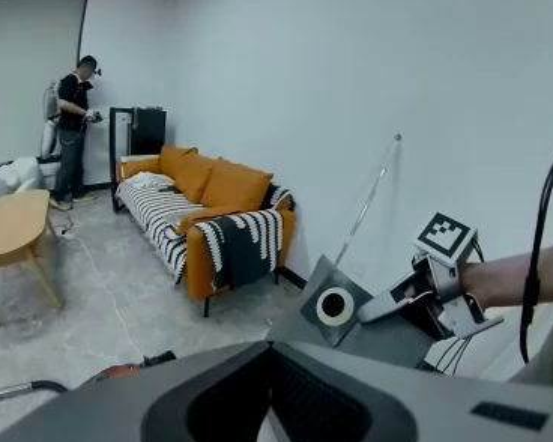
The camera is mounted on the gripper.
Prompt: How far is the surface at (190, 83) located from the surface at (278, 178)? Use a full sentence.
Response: In the real scene, the surface at (190, 83) and the surface at (278, 178) are separated by 1.54 meters, point to point.

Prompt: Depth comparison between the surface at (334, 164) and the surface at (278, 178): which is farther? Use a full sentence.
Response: Depth comparison of the surface at (334, 164) and the surface at (278, 178): the farther is the surface at (278, 178).

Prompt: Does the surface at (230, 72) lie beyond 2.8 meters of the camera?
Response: no

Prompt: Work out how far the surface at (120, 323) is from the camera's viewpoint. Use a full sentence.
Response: The z-distance from the camera to the surface at (120, 323) is 0.98 meters.

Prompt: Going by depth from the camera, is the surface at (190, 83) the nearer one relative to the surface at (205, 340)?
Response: no

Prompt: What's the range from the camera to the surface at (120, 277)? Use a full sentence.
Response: In this image, the depth of the surface at (120, 277) is roughly 1.28 meters.

